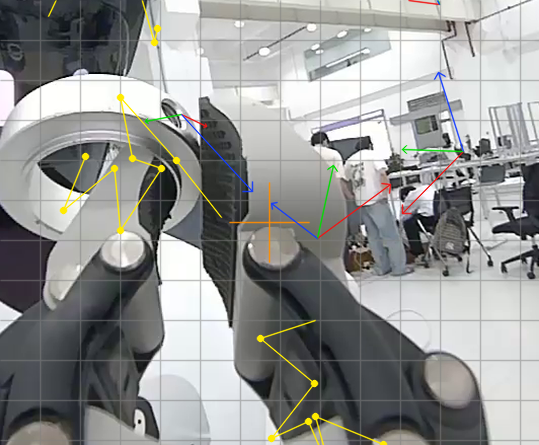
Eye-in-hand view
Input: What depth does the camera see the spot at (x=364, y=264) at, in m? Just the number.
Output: 5.44
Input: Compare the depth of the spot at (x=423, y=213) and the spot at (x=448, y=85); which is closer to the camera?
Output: spot at (x=423, y=213)
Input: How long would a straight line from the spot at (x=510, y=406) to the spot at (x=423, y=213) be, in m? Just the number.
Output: 2.76
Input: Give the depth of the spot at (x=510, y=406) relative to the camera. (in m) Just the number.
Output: 2.65
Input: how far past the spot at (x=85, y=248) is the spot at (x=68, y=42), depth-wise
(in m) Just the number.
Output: 0.21
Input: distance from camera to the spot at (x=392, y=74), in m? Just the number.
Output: 6.84
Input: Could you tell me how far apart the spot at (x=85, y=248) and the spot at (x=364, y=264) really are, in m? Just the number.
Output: 5.46
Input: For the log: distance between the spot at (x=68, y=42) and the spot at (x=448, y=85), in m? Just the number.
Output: 7.43
